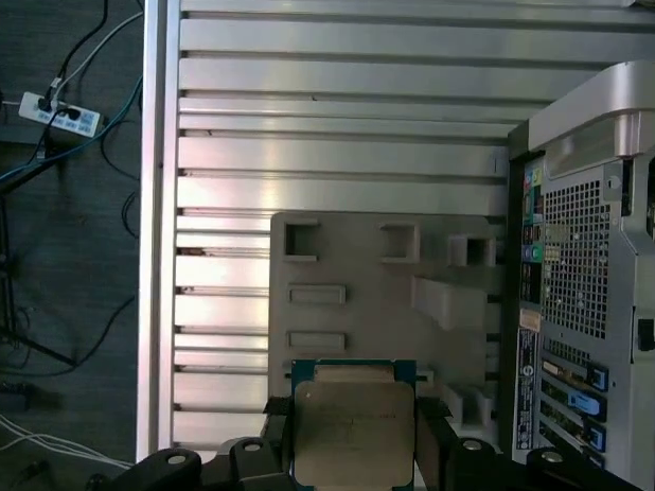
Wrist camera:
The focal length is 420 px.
measured distance the open computer case at <585, 292> to the grey fixture plate at <382, 280>: 0.175 metres.
the cpu at <355, 434> distance to camera: 0.142 metres.
the cpu at <355, 434> / point <204, 30> distance: 0.419 metres.
the open computer case at <585, 292> range from camera: 0.301 metres.
the grey fixture plate at <382, 280> distance from lens: 0.414 metres.
lens-to-point <69, 211> distance: 1.233 metres.
range to point <204, 30>: 0.422 metres.
further back: point <317, 73> or point <104, 296>: Point <104, 296>.
